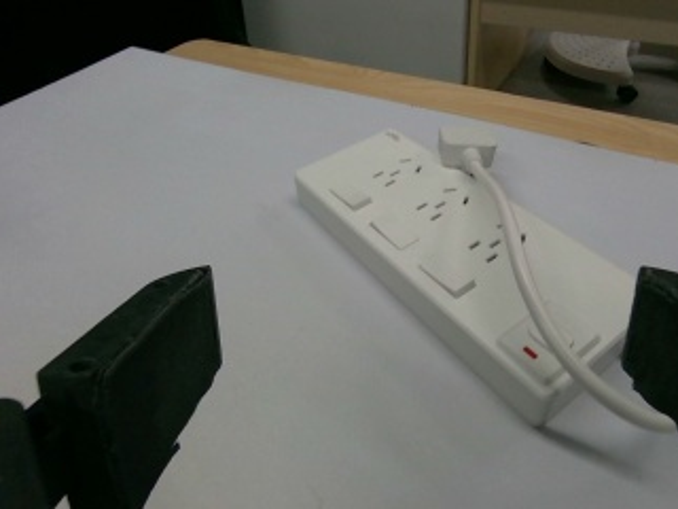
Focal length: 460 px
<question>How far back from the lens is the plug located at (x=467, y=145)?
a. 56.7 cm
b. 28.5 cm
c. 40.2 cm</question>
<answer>b</answer>
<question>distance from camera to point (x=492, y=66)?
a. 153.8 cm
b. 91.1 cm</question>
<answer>a</answer>
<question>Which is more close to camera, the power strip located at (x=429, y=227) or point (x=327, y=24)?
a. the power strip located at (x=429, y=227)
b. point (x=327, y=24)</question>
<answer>a</answer>
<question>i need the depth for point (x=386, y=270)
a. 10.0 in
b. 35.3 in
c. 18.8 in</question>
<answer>a</answer>
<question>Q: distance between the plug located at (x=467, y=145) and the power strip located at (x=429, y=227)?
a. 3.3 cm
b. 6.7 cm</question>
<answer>b</answer>
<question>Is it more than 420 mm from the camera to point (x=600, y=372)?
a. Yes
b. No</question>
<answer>b</answer>
